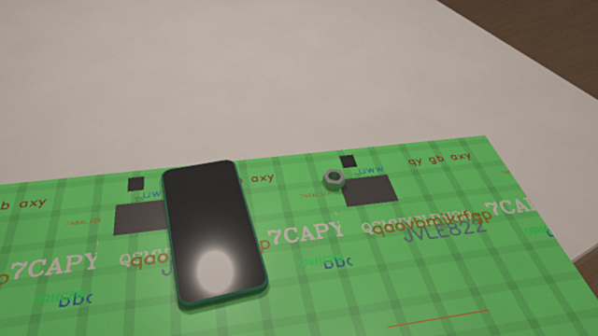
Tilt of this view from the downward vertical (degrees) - 44°
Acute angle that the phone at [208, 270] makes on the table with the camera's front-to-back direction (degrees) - 19°
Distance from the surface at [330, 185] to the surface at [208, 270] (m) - 0.145 meters
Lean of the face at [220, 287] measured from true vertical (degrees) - 90°
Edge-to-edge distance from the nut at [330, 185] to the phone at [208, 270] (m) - 0.079 meters
